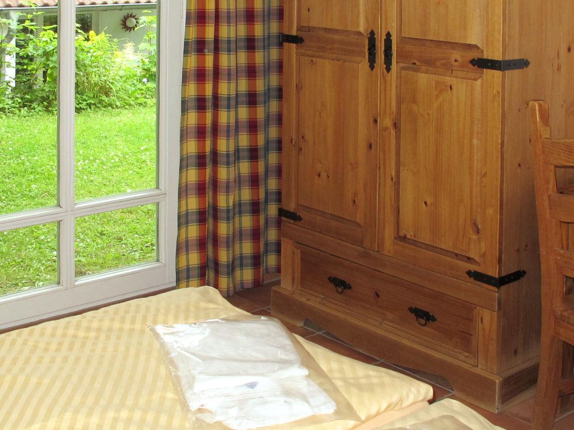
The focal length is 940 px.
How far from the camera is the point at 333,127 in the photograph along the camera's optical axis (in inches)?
137

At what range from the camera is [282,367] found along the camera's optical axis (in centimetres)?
198

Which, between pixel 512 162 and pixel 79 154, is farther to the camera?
pixel 79 154

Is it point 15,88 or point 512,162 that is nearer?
point 512,162

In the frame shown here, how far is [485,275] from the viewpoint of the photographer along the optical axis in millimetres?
3037

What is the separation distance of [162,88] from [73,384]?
2.14 metres

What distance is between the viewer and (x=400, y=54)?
3.17 meters

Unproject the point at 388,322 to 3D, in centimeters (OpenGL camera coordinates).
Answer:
(36, -38, -341)

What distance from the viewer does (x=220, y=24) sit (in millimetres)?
3821

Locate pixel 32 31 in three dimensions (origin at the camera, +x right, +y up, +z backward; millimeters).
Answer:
(-967, 698, -3526)

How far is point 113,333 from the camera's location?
217 cm

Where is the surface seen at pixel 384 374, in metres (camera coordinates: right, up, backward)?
(0.20, -0.33, -2.02)

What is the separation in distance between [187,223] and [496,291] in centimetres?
142

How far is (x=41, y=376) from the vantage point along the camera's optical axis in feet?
6.45

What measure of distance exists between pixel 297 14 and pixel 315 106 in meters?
0.36

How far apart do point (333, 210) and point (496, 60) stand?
92cm

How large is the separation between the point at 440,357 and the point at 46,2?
195 centimetres

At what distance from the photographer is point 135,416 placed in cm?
182

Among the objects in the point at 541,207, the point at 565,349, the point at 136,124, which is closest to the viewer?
the point at 541,207

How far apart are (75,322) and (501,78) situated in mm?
1493

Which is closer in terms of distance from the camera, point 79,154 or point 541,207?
point 541,207

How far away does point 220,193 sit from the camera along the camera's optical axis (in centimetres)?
392

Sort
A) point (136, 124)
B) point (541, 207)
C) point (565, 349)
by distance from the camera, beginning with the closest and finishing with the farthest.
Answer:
point (541, 207), point (565, 349), point (136, 124)
